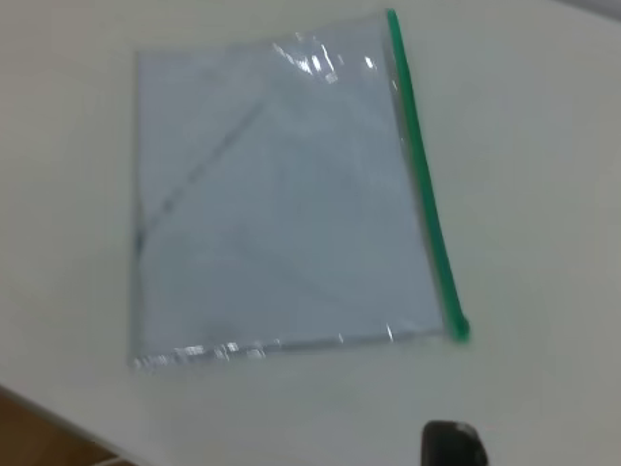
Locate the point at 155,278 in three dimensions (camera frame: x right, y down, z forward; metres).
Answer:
(-0.113, 0.033, 0.597)

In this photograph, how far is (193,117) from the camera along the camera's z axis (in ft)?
2.259

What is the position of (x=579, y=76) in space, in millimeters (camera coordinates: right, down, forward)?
(233, -136, 727)

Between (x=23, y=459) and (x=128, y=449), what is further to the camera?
(x=23, y=459)

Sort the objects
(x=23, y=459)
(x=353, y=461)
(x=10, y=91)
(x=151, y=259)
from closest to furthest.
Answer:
(x=353, y=461) < (x=151, y=259) < (x=10, y=91) < (x=23, y=459)

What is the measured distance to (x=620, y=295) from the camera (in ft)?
1.952

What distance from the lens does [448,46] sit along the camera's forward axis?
0.746 m

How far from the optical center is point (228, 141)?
67.4 cm

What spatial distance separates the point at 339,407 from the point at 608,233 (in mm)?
250

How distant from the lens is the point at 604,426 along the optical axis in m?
0.537

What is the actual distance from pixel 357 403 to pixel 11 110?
382 mm

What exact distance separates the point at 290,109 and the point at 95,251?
20.4 centimetres

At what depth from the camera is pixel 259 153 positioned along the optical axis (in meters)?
0.667

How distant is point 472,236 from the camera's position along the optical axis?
2.047ft

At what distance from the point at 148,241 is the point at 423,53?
30.4cm

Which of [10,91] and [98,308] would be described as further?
[10,91]

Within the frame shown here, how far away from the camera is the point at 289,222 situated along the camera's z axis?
0.627 meters

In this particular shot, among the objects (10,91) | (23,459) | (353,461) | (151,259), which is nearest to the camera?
(353,461)

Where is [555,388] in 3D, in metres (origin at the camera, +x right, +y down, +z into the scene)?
(0.163, 0.104, 0.552)

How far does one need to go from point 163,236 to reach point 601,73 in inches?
15.93

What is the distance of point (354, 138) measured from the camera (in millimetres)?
678

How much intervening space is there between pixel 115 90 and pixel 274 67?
137 millimetres
